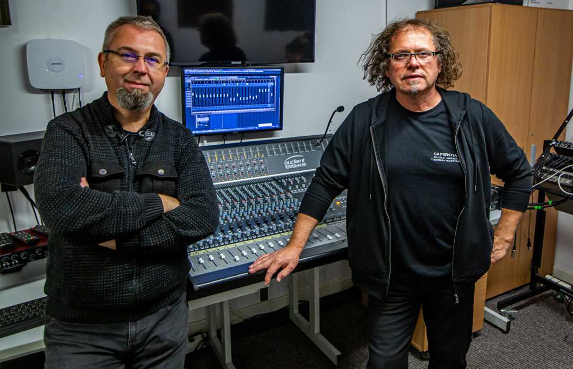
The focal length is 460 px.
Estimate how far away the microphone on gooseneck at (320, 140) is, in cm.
246.7
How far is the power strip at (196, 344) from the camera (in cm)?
266.6
